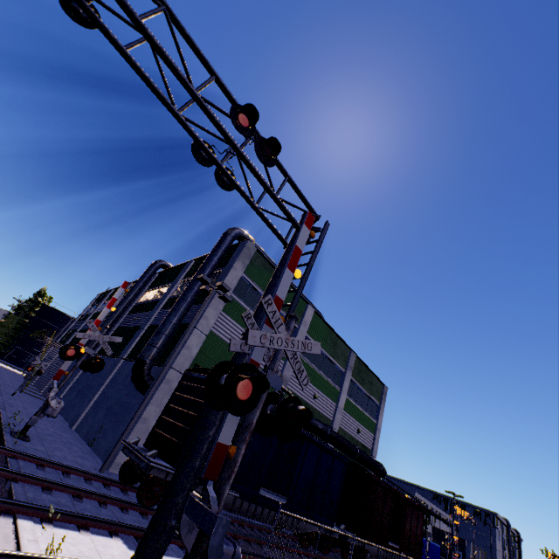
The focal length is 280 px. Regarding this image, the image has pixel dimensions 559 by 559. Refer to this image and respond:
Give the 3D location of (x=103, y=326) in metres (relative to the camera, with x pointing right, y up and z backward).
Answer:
(-16.18, -4.30, -25.70)

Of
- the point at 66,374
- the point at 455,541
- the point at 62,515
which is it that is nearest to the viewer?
the point at 62,515

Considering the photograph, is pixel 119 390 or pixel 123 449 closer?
pixel 123 449

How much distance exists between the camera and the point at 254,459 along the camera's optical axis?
12250 mm

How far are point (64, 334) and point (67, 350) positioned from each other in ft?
131

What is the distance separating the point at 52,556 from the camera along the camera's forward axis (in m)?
4.78

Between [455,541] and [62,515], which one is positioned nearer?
[62,515]

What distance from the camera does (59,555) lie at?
529cm

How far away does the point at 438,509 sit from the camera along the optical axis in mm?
71562

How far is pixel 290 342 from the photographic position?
5.19 metres

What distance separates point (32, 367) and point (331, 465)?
2224 centimetres

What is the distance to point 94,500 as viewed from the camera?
841 cm

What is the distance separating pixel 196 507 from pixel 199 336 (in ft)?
43.3

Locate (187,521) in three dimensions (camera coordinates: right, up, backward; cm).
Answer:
(-130, -341, -394)

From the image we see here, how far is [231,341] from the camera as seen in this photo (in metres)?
5.31

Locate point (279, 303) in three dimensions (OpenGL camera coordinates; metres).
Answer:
(0.01, -0.46, -5.33)

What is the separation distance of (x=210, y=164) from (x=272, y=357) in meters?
5.21

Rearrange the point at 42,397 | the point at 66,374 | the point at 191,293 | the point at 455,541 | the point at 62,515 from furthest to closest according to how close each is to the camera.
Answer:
the point at 455,541
the point at 42,397
the point at 191,293
the point at 66,374
the point at 62,515

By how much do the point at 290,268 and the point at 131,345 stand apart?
19927 millimetres

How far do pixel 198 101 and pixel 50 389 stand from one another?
44.3 ft

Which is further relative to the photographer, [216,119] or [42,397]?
[42,397]

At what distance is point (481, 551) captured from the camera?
6906cm

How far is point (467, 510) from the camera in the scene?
3095 inches
